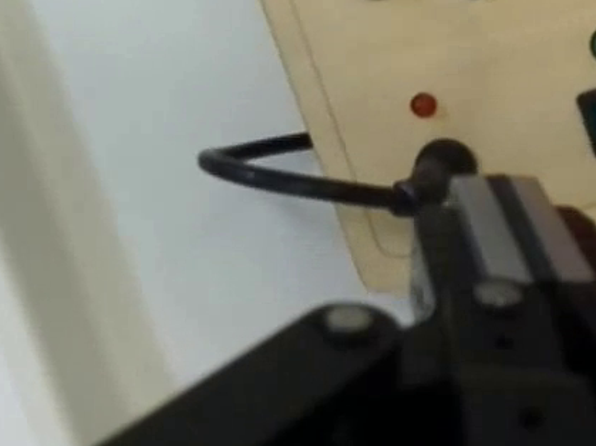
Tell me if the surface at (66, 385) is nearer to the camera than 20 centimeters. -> no
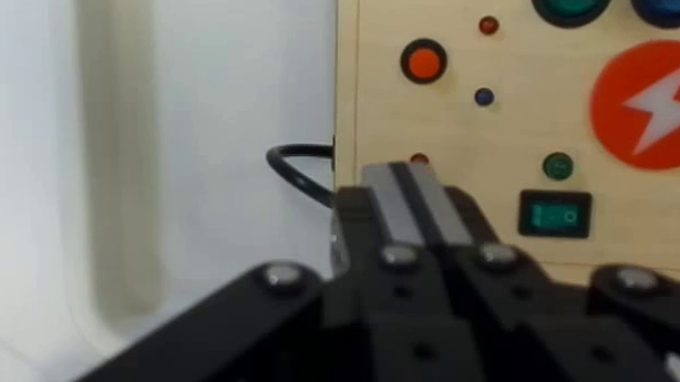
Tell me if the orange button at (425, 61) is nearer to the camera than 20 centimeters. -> no
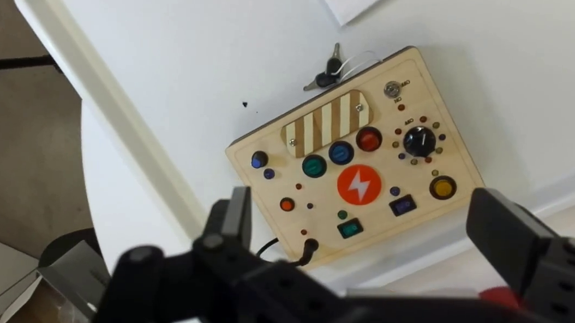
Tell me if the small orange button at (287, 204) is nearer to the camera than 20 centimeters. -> no
